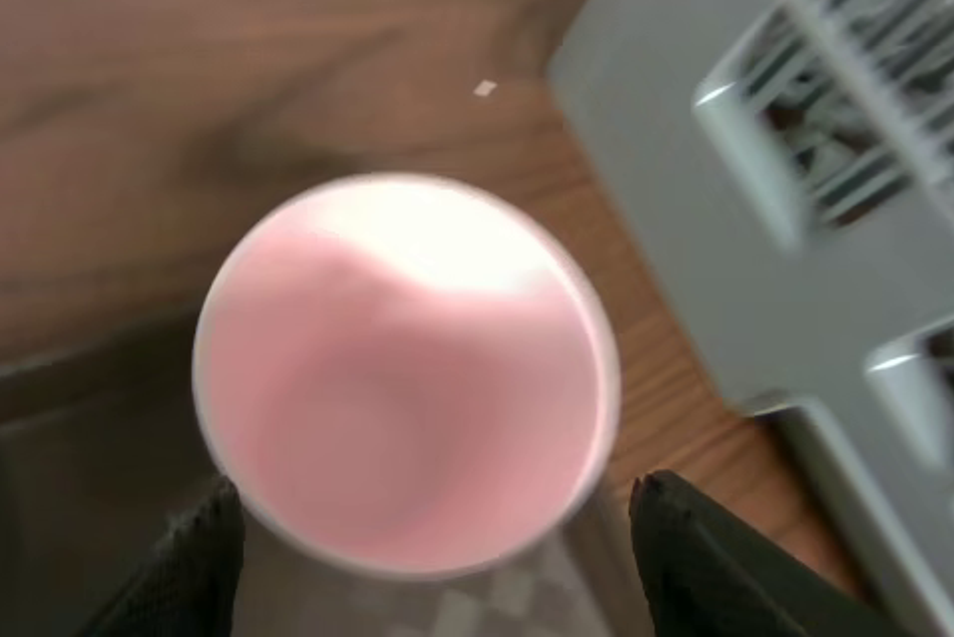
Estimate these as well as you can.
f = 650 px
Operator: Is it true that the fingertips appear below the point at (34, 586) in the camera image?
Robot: no
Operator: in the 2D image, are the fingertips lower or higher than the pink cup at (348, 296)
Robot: lower
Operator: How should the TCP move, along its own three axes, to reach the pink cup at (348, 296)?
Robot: left 1.9cm, up 0.8cm and forward 5.2cm
